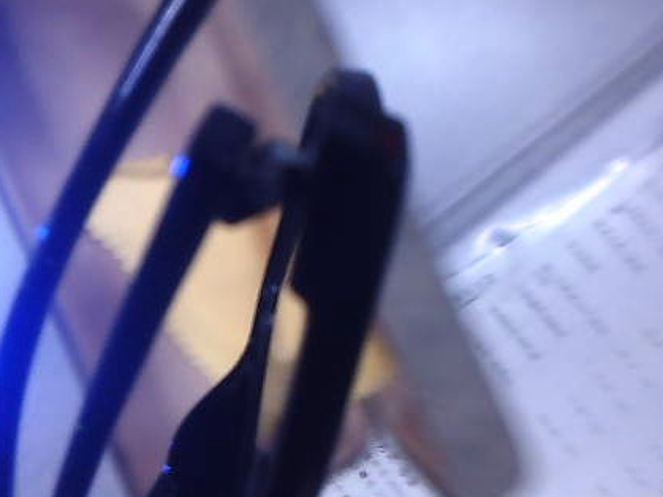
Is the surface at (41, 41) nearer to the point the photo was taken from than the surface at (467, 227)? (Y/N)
Y
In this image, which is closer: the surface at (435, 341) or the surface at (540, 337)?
the surface at (435, 341)
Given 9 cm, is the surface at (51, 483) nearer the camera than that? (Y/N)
N
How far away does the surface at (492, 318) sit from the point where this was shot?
around 23.1 cm
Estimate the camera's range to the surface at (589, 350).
around 23.2 cm
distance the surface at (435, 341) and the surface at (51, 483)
around 14.6 cm
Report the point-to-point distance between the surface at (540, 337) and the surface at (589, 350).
around 1.5 cm
